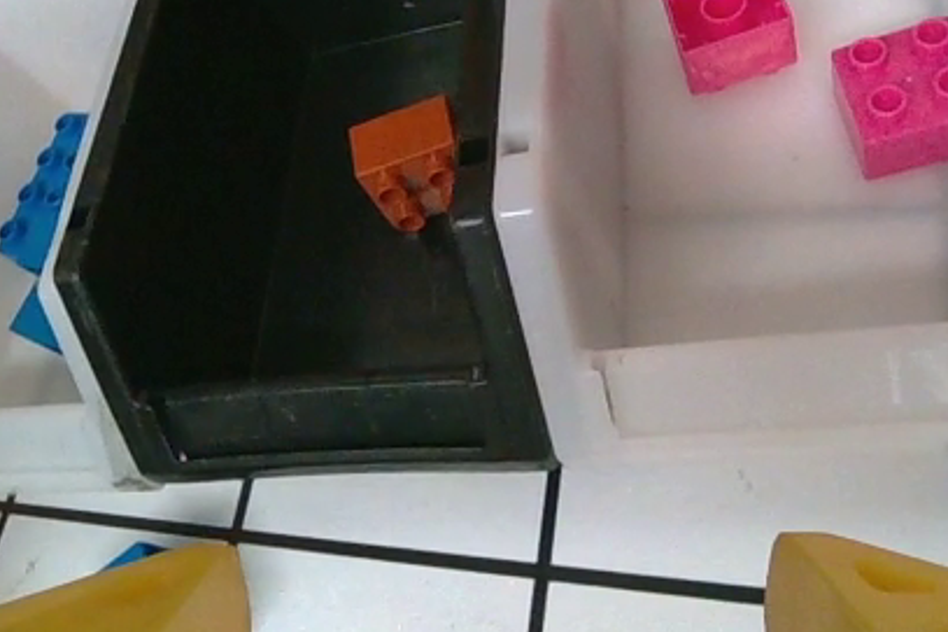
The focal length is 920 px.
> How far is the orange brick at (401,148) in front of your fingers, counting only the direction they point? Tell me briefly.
18.6 cm forward.
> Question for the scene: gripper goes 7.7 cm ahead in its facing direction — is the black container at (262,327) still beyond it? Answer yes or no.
Yes.
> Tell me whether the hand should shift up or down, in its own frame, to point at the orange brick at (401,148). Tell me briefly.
It's down in the gripper's frame.
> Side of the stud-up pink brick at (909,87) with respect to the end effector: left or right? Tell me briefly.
Looks like right.
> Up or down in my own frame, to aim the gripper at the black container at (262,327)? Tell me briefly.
Move the gripper down.
